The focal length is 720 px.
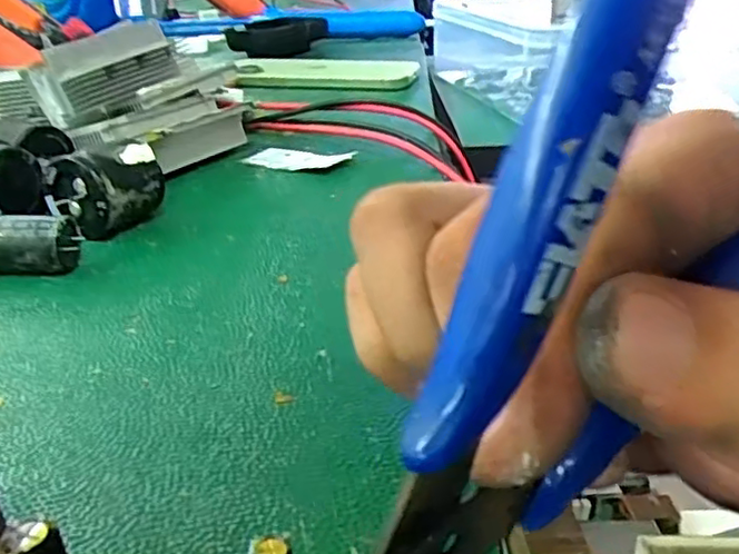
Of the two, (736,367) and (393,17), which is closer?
(736,367)

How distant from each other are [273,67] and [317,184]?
25.1 cm

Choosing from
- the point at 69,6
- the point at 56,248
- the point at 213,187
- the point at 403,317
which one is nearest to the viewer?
the point at 403,317

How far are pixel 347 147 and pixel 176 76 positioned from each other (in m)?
0.087

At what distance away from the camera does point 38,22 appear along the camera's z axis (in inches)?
15.76

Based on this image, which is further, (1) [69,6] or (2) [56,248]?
(1) [69,6]

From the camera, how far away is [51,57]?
0.306 meters

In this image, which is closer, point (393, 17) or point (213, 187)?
point (213, 187)

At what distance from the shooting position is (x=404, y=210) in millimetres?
129

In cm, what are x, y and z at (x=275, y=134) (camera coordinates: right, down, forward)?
(-5.0, -7.6, 38.6)

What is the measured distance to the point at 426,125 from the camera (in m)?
0.387

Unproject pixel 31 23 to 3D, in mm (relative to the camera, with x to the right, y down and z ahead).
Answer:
(-184, -138, 394)

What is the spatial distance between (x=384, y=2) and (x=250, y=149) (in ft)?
4.576

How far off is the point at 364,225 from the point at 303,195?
0.571 ft

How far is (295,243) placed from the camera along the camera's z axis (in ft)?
0.830

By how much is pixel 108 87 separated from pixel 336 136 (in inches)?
4.33

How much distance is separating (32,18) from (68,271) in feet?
0.756

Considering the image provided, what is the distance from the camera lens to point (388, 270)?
12.8 centimetres

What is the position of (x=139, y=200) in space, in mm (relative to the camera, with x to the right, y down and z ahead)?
(-84, -28, 264)

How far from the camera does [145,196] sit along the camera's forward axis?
0.267 metres

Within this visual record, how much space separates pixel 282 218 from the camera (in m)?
0.274

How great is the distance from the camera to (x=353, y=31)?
0.731 metres

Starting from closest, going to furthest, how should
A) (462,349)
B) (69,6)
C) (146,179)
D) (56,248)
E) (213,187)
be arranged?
(462,349) < (56,248) < (146,179) < (213,187) < (69,6)
